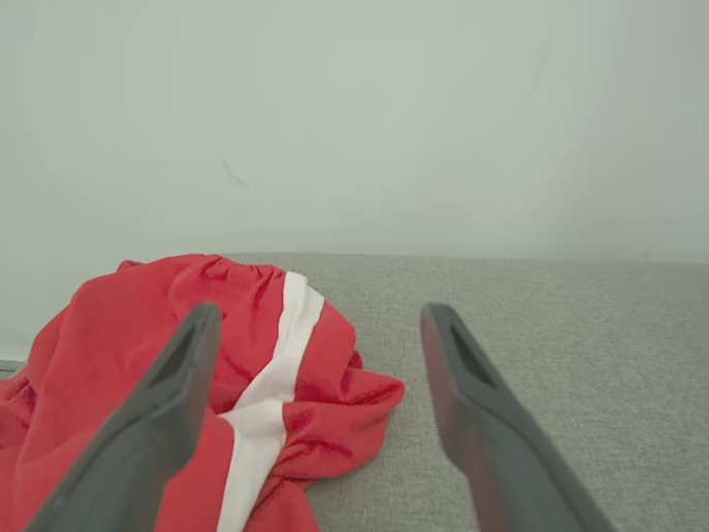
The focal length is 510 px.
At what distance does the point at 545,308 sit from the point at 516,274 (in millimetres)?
50

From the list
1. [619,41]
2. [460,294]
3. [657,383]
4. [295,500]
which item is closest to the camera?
[295,500]

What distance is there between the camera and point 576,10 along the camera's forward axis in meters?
0.440

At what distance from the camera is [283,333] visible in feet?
0.783

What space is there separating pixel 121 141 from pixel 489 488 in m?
0.547

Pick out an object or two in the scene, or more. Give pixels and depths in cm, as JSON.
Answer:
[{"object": "crumpled garment", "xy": [96, 356], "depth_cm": 25.3}]

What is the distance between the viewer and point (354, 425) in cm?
21.1

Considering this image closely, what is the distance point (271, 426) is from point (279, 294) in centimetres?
7.6

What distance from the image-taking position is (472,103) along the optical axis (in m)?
0.482

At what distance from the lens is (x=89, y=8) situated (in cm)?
45.8

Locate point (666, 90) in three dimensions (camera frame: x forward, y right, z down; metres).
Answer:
(0.466, 0.274, -0.155)

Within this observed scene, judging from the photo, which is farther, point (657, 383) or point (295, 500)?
point (657, 383)

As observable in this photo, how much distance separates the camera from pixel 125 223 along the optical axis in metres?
0.571

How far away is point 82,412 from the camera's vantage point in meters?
0.220

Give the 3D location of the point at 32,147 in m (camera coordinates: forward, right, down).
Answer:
(0.531, -0.353, -0.131)

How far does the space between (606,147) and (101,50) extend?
1.609ft

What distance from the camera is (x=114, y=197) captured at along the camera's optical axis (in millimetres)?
555

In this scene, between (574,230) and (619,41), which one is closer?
(619,41)
